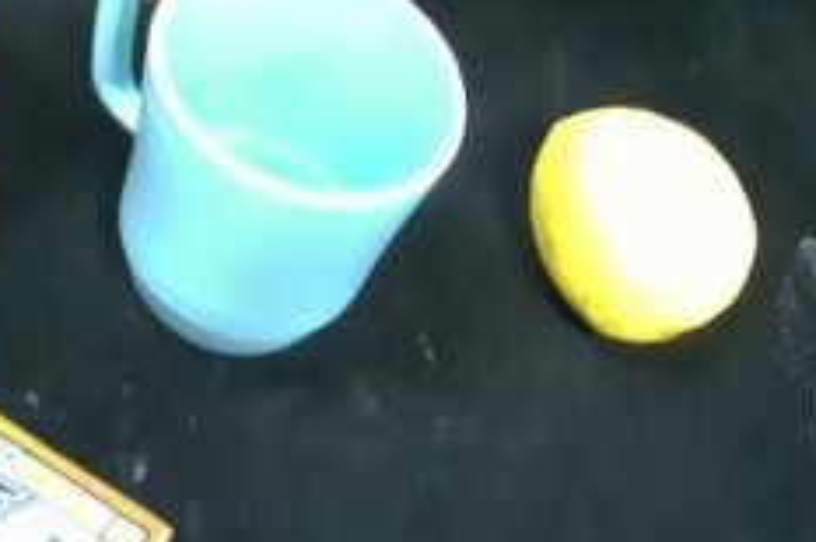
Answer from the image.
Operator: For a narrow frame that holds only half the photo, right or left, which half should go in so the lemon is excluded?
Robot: left
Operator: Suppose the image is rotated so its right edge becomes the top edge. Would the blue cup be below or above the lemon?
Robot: below
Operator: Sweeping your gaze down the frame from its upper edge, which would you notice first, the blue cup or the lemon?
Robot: the blue cup
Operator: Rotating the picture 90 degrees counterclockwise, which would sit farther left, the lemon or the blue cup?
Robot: the blue cup
